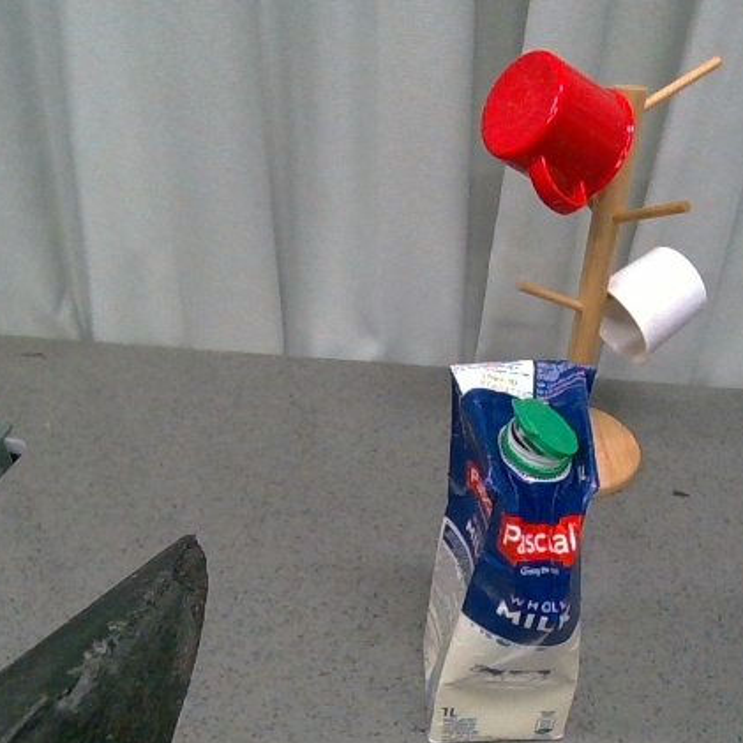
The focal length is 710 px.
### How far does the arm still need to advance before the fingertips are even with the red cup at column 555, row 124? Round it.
36 cm

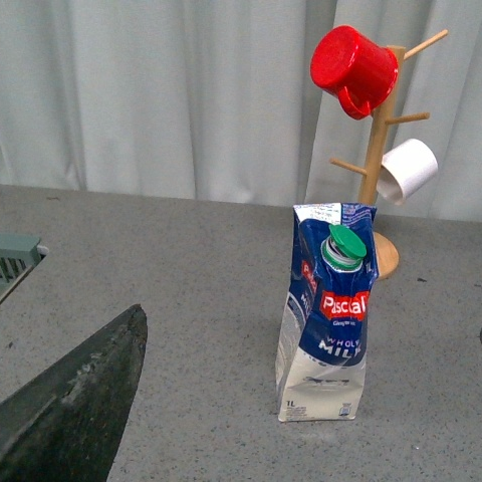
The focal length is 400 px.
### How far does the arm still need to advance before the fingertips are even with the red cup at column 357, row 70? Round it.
36 cm

